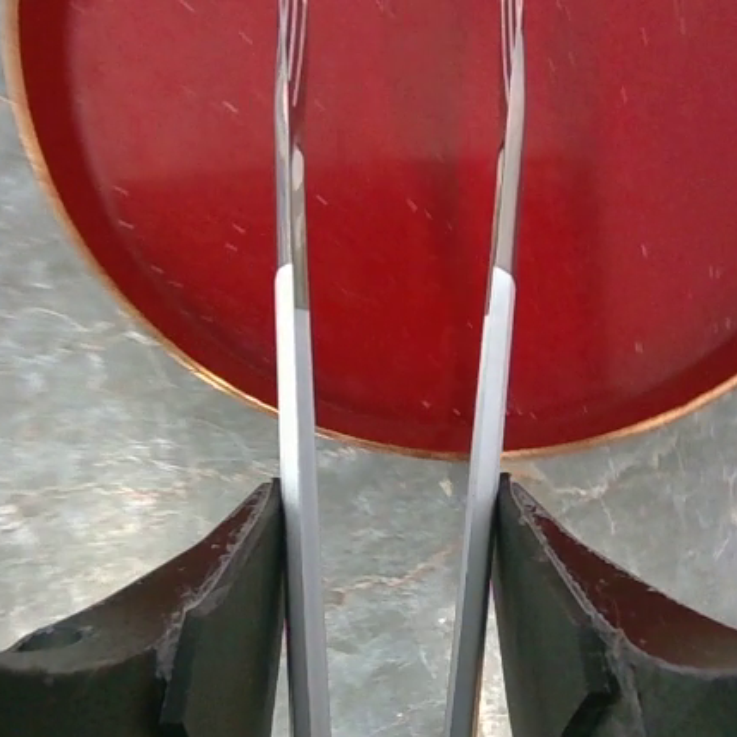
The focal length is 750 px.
Operator: In the direction the fingers point, how far is the red tray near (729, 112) ahead of the jaws (millimetres)? Just the number.
Robot: 166
Operator: Is the red tray leftward or rightward of the gripper?
Robot: right
